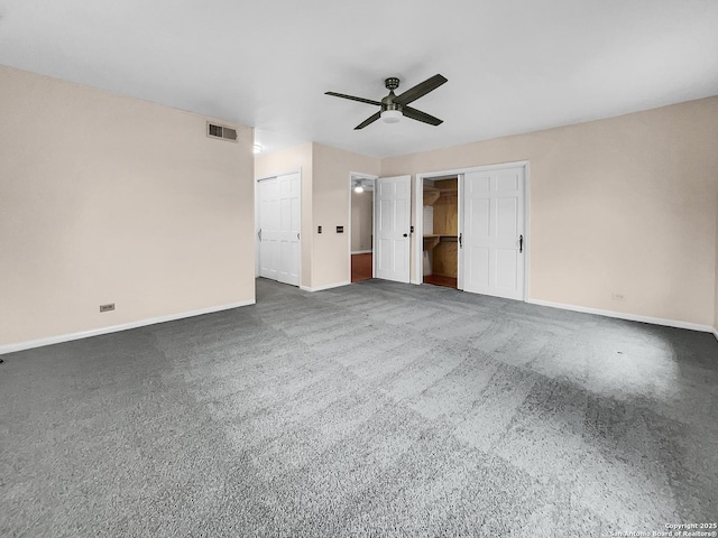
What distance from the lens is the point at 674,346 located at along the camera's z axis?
3154 mm

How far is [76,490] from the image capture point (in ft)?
4.66

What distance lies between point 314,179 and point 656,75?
15.0ft

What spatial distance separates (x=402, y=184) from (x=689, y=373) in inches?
201

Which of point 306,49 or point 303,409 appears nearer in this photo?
point 303,409

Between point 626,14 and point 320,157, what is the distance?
438 centimetres

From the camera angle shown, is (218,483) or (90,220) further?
(90,220)

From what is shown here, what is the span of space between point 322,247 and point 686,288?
17.0 feet

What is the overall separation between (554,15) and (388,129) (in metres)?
2.78

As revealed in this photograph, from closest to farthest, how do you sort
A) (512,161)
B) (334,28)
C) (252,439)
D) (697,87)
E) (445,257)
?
(252,439)
(334,28)
(697,87)
(512,161)
(445,257)

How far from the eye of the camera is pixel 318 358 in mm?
2871

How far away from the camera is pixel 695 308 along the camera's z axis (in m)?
3.67

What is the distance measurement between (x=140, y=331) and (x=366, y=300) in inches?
121

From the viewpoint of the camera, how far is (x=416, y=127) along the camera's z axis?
15.4 ft

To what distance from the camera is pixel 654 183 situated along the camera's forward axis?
12.6 ft

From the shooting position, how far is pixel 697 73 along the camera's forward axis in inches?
117

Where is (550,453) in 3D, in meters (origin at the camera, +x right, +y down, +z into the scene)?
(1.05, 1.01, 1.67)

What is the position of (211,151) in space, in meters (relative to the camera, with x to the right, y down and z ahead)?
(-2.08, -1.66, 4.33)

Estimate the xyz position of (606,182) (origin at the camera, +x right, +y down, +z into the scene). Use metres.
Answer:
(3.37, -1.18, 4.17)

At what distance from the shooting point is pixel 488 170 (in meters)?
5.34

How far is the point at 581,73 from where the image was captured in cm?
303

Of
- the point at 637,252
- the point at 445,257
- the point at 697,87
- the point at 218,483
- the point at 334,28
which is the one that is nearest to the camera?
the point at 218,483

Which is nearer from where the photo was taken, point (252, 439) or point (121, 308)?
point (252, 439)
